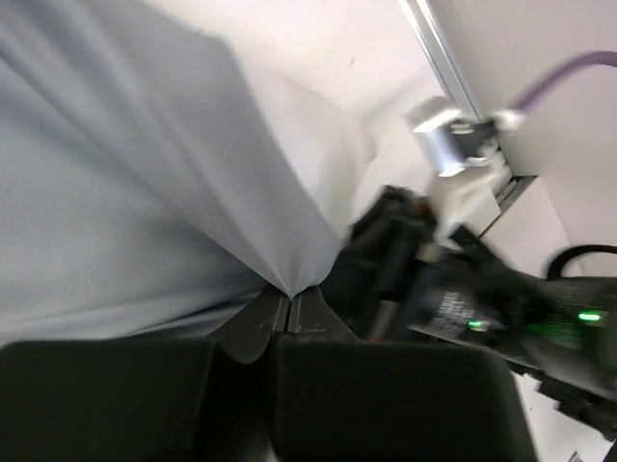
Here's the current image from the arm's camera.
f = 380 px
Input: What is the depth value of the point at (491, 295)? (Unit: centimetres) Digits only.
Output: 22.2
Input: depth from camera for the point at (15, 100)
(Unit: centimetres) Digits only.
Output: 28.6
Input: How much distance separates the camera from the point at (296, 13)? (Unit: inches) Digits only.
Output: 17.1
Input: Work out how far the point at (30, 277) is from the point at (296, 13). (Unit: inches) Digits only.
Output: 15.0
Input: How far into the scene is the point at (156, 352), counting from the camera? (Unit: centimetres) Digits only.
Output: 3.3
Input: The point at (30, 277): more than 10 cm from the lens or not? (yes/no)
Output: yes
